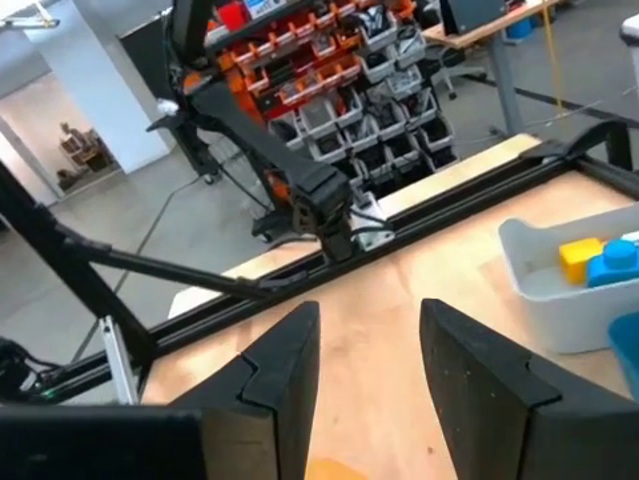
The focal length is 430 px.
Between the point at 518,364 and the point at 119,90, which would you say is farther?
the point at 119,90

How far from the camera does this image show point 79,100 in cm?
476.6

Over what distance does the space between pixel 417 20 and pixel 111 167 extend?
4270mm

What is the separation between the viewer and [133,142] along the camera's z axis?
506.3 cm

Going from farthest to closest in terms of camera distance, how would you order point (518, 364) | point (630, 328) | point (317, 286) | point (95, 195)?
1. point (95, 195)
2. point (317, 286)
3. point (630, 328)
4. point (518, 364)

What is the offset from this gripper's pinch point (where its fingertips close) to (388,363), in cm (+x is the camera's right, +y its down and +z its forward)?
(6.6, 12.1, 37.4)

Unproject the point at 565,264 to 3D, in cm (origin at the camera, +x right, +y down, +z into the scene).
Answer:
(26.6, 2.7, 45.5)

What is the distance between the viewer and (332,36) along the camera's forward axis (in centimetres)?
203.4

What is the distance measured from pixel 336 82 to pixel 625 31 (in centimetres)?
124.6

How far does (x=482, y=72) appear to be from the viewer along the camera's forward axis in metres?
3.764

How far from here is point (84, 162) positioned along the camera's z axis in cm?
508.1

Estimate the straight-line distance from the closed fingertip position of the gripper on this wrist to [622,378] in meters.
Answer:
0.359

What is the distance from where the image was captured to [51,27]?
4.388 m

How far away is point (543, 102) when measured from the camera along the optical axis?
2.893 m

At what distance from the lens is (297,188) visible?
608mm

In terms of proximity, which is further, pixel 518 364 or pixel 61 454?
pixel 518 364

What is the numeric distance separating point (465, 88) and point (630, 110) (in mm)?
1687

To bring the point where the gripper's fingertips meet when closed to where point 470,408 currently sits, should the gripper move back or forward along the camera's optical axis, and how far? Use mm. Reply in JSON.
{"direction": "back", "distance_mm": 34}

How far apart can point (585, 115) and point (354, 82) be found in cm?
140.0

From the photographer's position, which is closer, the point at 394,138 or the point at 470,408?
the point at 470,408

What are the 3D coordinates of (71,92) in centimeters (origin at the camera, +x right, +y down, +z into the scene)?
(-273.0, -161.9, 472.0)

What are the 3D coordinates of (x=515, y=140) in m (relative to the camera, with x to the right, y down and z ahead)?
(0.359, -0.181, 0.773)

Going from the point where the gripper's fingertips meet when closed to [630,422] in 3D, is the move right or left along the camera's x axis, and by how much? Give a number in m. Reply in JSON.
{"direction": "right", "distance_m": 0.017}

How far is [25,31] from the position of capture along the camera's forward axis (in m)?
4.464

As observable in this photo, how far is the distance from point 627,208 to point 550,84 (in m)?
3.123

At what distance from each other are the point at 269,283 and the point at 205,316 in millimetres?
134

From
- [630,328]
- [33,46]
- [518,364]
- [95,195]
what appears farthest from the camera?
[95,195]
